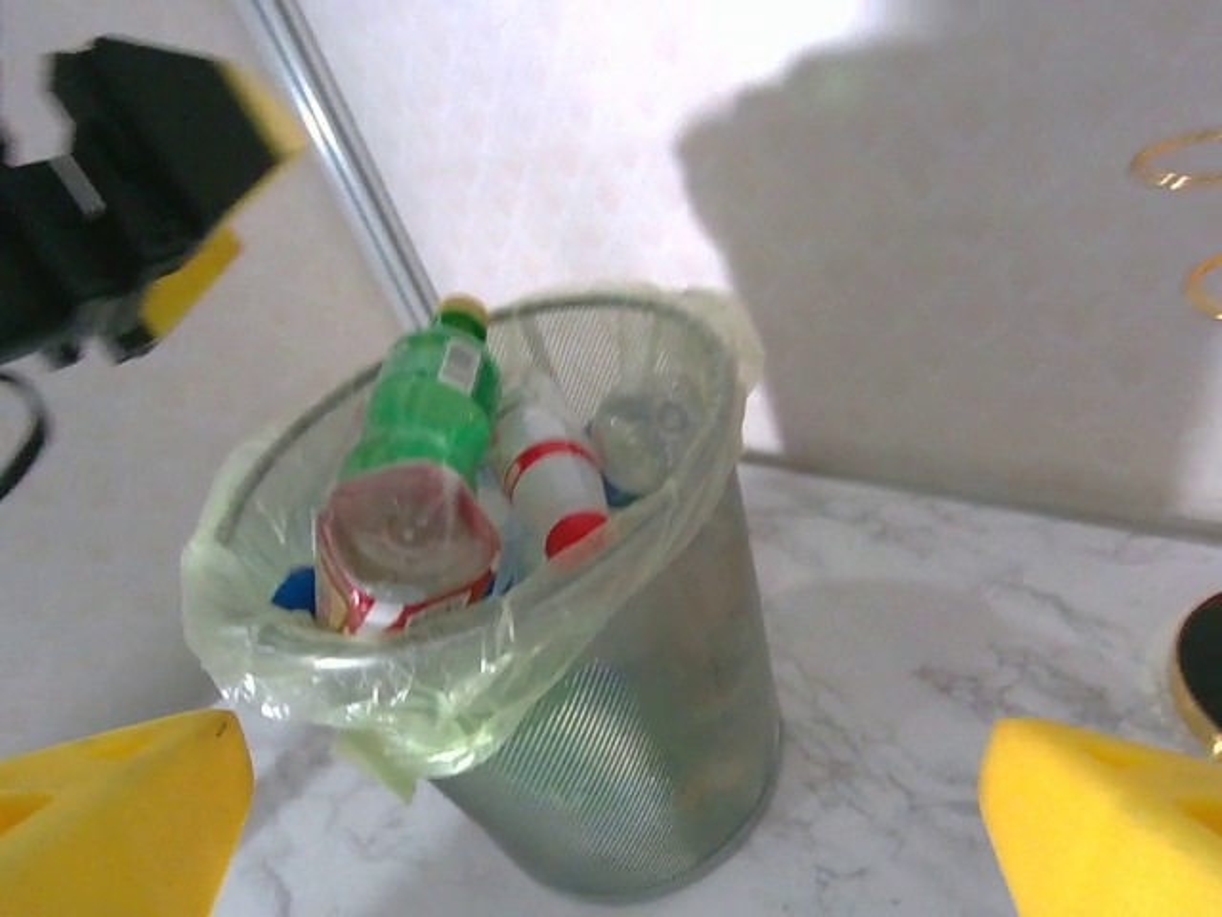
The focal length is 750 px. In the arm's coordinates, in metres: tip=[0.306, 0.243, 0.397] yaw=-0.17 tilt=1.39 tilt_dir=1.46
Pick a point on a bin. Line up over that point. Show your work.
Bin: at (631, 763)
Going straight down, the gripper lands: below the picture
Error right in the picture ≈ -0.058 m
Error up in the picture ≈ 0.145 m
Picture right, in the arm's axes = (cos(yaw), sin(yaw)) = (cos(-0.17), sin(-0.17)) = (0.986, -0.169)
Picture up, in the arm's axes = (-sin(yaw), cos(yaw)) = (0.169, 0.986)
Move = error right * picture right + error up * picture up = -0.058 * (0.986, -0.169) + 0.145 * (0.169, 0.986) = (-0.033, 0.153) m
Goal = tip + move = (0.306, 0.243) + (-0.033, 0.153) = (0.273, 0.396) m
Distance to move = sqrt((-0.033)^2 + 0.153^2) = 0.157 m
Lined up before moving (within 0.02 m)? 0.157 >= 0.02, so no
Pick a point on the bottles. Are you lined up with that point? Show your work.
Bottles: at (430, 392)
Going straight down, the gripper lands: below the picture
Error right in the picture ≈ -0.109 m
Error up in the picture ≈ 0.247 m
Picture right, in the arm's axes = (cos(yaw), sin(yaw)) = (cos(-0.17), sin(-0.17)) = (0.986, -0.169)
Picture up, in the arm's axes = (-sin(yaw), cos(yaw)) = (0.169, 0.986)
Move = error right * picture right + error up * picture up = -0.109 * (0.986, -0.169) + 0.247 * (0.169, 0.986) = (-0.066, 0.262) m
Goal = tip + move = (0.306, 0.243) + (-0.066, 0.262) = (0.240, 0.505) m
Distance to move = sqrt((-0.066)^2 + 0.262^2) = 0.270 m
Lined up (within 0.02 m)? 0.270 >= 0.02, so no
